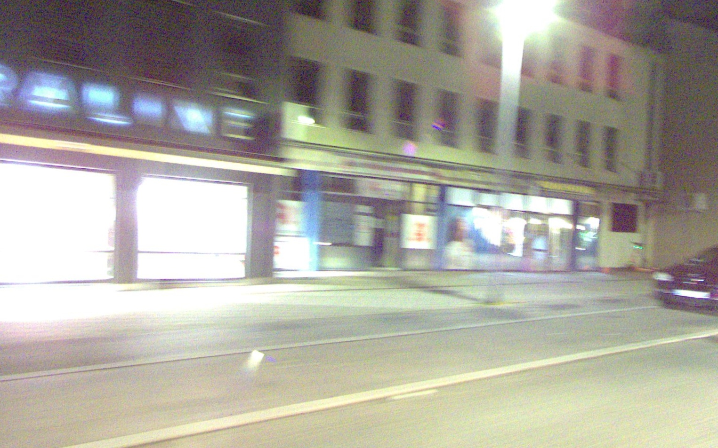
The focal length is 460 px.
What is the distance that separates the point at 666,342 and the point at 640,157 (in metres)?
17.3

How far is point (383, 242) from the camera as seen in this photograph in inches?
744

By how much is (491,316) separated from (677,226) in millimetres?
17355

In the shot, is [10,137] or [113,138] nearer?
[10,137]

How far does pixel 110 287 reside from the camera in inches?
382

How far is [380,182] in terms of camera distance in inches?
597

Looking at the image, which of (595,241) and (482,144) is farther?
(595,241)

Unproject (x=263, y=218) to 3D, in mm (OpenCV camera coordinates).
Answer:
(-2373, -127, 11468)

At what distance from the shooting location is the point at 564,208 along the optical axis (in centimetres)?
1936

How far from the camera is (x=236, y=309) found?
7.96 metres

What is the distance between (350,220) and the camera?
14.8 m

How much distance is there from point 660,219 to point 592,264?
4.34 metres

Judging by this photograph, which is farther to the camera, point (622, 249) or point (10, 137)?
point (622, 249)

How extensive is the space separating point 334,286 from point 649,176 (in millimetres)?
16907

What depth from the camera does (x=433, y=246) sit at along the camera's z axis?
16187 mm

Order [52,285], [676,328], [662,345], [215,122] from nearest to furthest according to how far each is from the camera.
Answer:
[662,345]
[676,328]
[52,285]
[215,122]

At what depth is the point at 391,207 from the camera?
52.8 feet

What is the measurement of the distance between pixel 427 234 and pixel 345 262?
10.5ft

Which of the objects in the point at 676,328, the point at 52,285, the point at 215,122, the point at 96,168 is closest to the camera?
the point at 676,328

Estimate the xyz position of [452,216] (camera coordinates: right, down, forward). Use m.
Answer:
(3.31, -0.24, 16.58)

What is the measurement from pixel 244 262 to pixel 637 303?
9094mm

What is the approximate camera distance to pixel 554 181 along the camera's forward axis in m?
16.8

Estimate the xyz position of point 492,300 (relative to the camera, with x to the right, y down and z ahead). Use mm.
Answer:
(2812, 1562, 9843)
